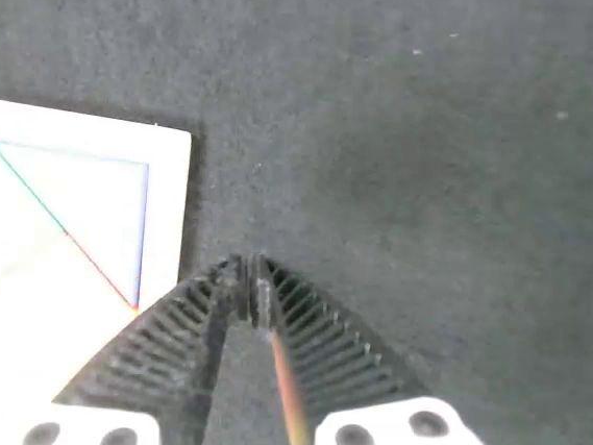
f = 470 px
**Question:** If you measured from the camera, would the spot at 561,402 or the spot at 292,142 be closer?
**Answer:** The spot at 292,142.

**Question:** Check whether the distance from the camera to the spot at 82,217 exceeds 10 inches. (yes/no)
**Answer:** No.

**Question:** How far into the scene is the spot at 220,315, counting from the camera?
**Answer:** 4.3 inches.

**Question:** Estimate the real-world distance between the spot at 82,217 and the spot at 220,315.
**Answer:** 2.8 inches.

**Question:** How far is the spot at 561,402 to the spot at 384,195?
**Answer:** 4.2 inches.

